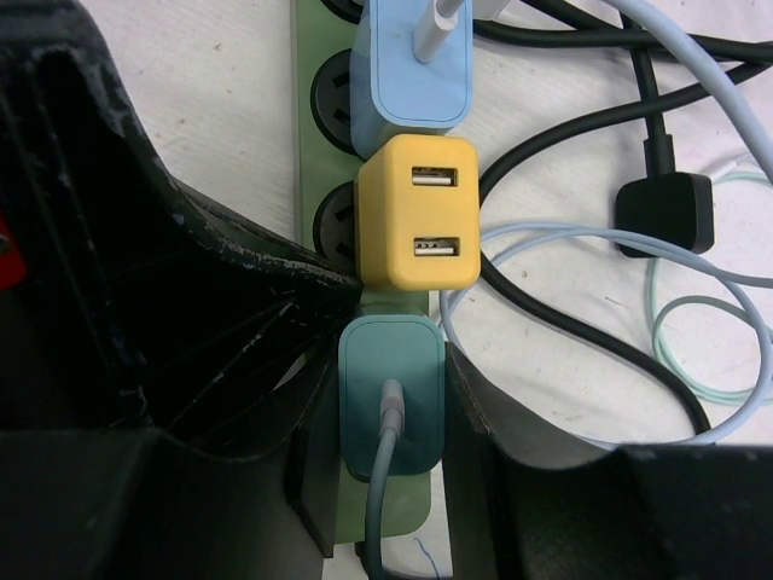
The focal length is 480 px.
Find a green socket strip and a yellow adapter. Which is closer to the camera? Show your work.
Green socket strip: pixel (323, 35), depth ≈ 15.9 cm
Yellow adapter: pixel (417, 212), depth ≈ 12.2 cm
Depths: 12.2 < 15.9
Closer to the camera: yellow adapter
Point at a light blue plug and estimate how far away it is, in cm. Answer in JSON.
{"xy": [401, 96], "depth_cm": 12.3}
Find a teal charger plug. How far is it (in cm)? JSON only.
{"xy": [382, 349], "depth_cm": 12.1}
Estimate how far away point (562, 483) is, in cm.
4.5
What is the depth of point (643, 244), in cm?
20.8
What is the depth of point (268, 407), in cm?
9.2
